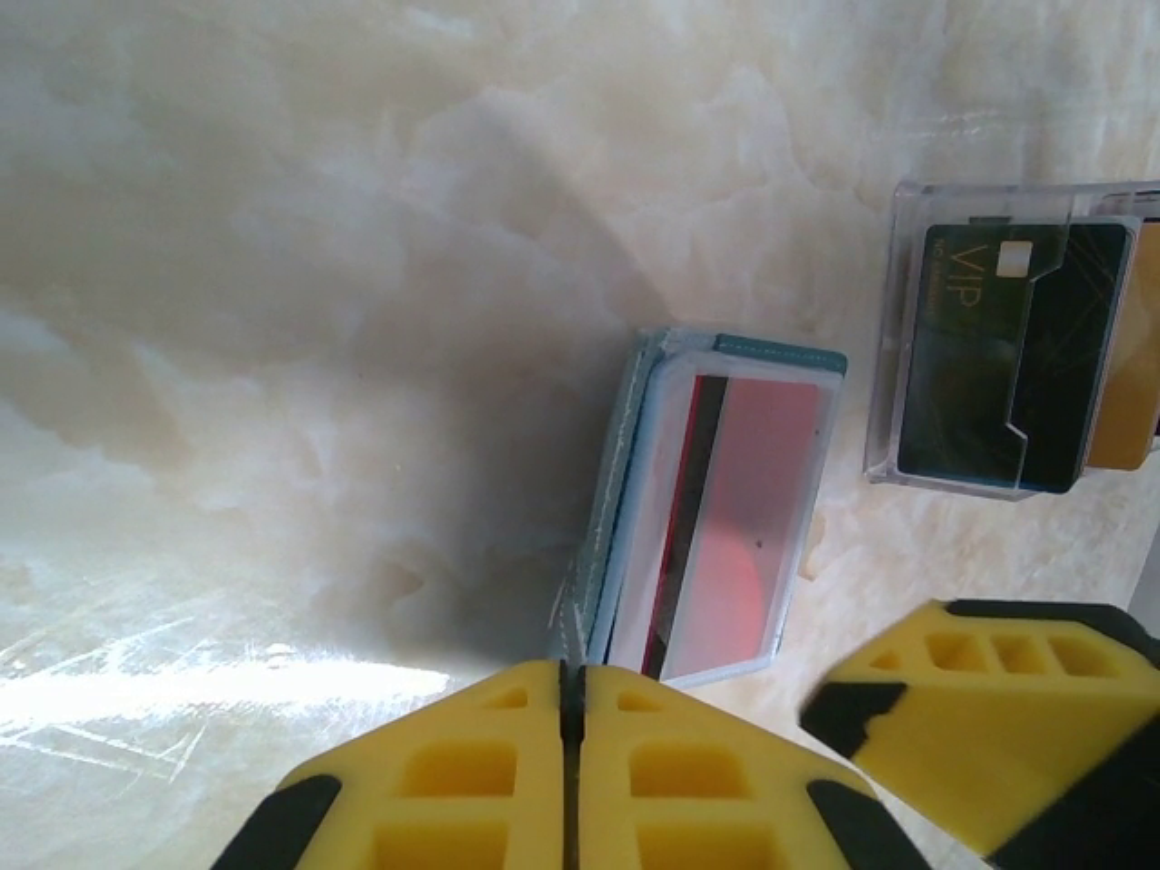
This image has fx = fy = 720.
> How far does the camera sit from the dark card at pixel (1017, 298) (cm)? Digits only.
22.7
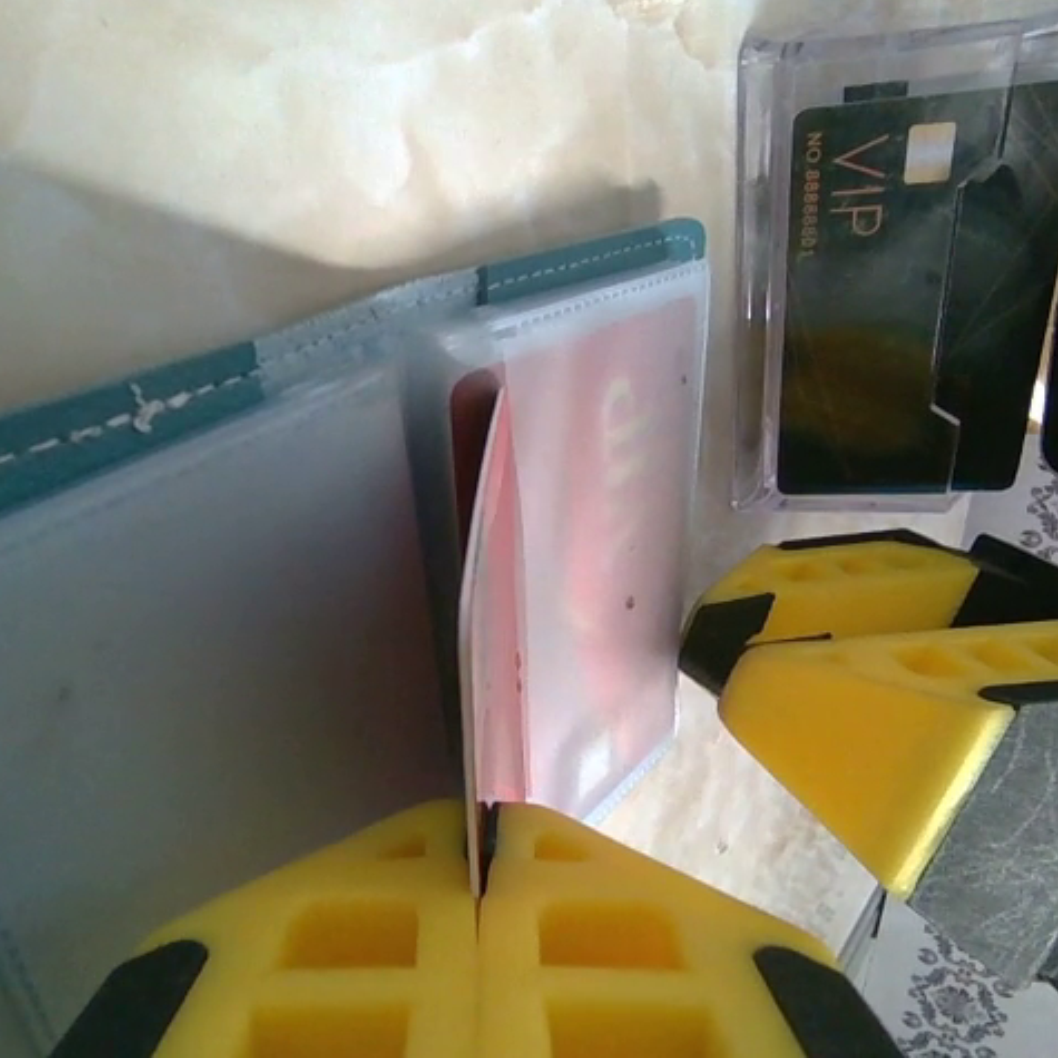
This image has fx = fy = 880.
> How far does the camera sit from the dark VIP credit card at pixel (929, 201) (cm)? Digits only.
17.6
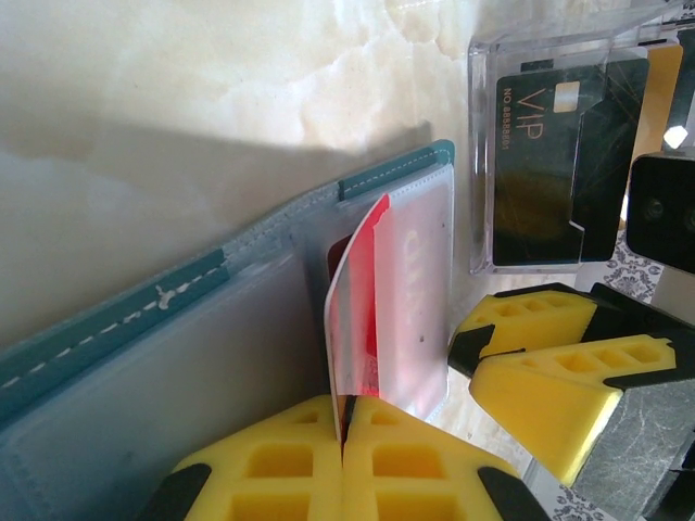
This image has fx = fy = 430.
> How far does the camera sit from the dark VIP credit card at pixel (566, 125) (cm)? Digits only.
17.0
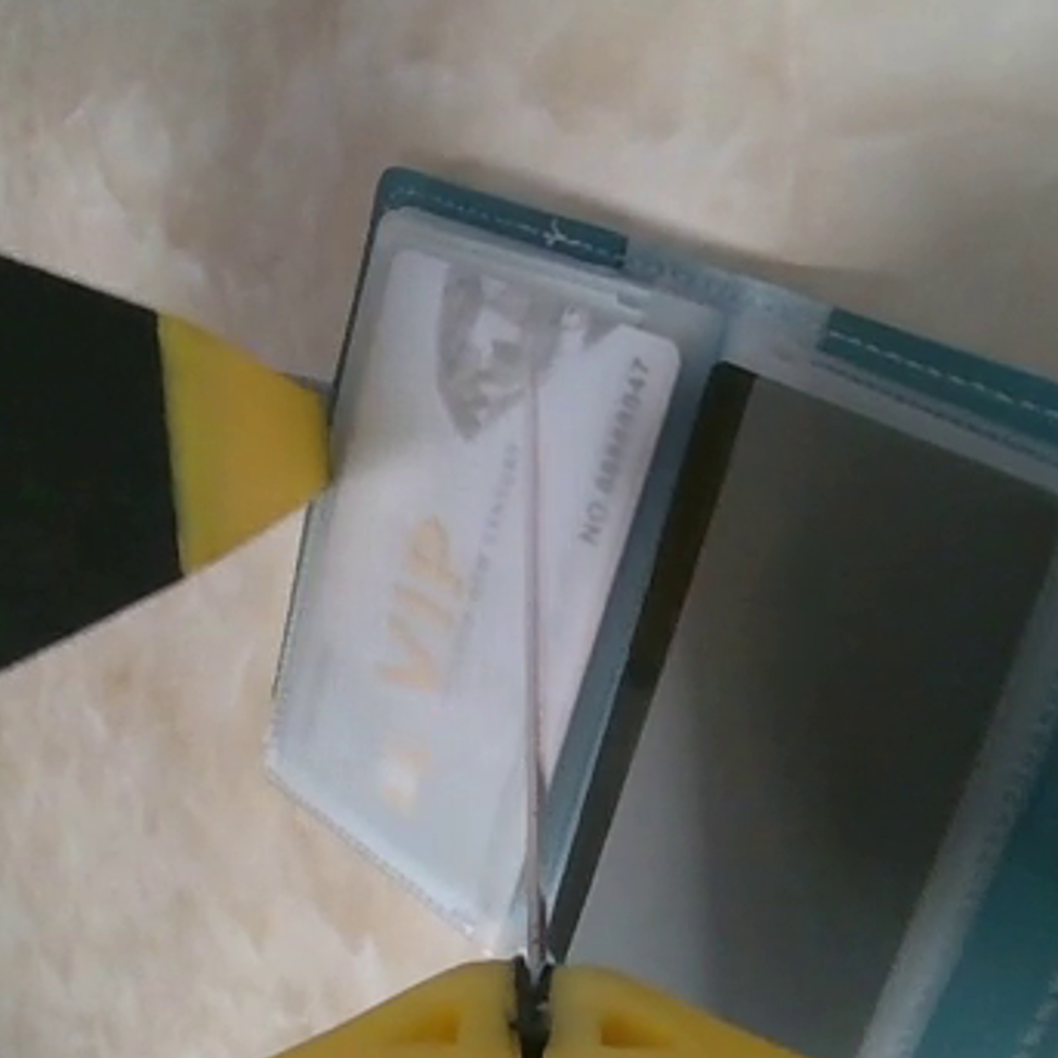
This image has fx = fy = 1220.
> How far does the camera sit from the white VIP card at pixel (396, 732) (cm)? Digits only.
18.4
